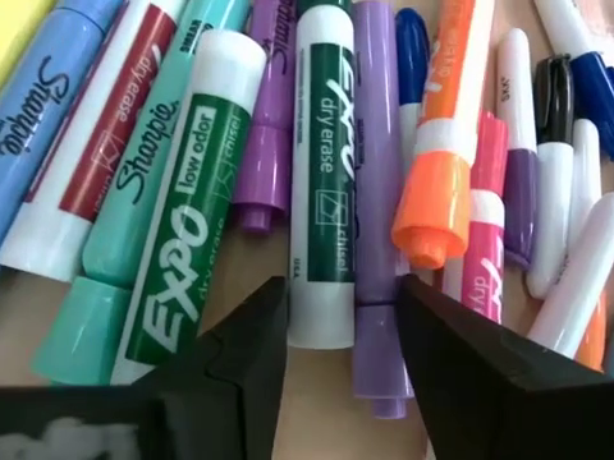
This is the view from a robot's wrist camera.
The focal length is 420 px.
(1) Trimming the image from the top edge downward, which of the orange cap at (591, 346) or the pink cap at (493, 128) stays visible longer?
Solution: the orange cap
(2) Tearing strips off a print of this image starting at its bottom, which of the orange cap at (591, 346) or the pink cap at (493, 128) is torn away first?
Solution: the orange cap
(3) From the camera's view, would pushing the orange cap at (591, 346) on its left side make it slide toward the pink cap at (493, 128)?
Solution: no
